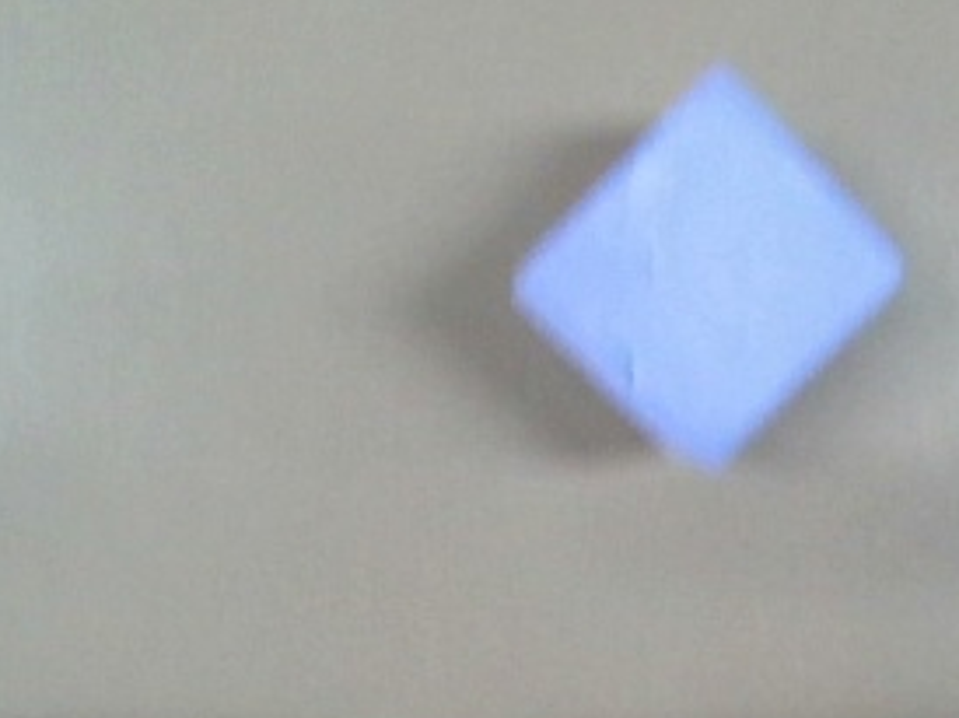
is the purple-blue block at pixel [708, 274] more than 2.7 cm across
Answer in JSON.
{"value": true}
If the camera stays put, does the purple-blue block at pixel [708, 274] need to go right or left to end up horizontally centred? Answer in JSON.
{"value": "left"}
